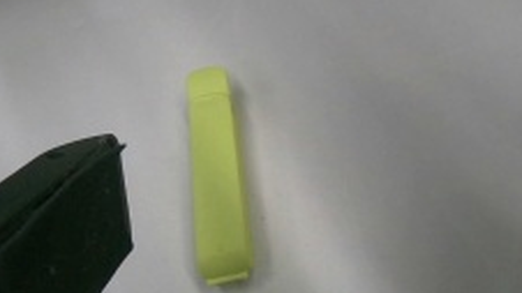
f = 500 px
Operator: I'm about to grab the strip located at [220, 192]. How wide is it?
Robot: about 1.5 centimeters
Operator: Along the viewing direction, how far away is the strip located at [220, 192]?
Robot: about 13.6 centimeters
